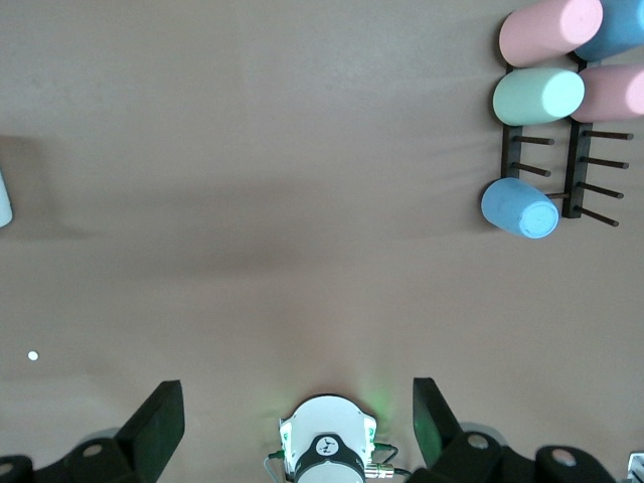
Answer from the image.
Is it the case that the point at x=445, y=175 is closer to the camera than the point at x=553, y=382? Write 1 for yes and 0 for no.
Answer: 1
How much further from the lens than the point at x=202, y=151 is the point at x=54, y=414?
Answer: 145 mm.
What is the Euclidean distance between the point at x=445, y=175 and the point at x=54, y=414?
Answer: 869 mm.
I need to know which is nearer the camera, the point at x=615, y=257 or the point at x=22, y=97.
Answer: The point at x=22, y=97.
